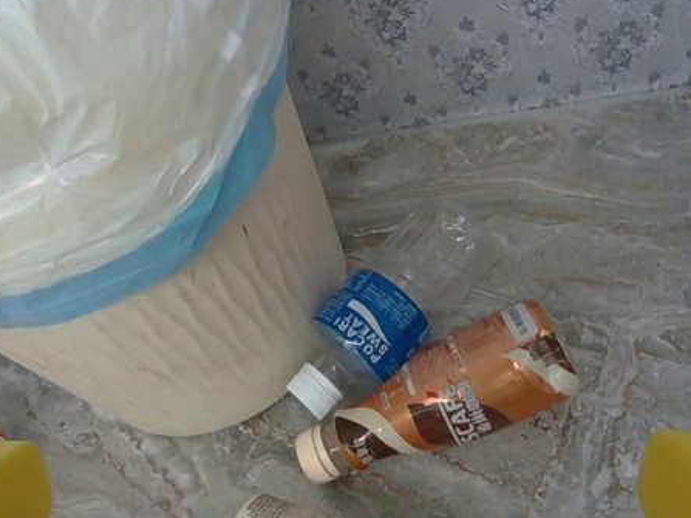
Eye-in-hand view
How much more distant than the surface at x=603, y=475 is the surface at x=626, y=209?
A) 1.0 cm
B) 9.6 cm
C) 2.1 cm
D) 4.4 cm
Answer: B) 9.6 cm
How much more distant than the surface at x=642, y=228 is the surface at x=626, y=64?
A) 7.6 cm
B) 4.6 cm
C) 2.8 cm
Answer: A) 7.6 cm
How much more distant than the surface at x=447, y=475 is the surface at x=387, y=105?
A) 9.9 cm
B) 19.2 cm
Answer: B) 19.2 cm
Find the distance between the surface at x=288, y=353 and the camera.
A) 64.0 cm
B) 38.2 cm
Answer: B) 38.2 cm
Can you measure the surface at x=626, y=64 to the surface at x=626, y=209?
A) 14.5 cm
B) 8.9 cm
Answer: A) 14.5 cm
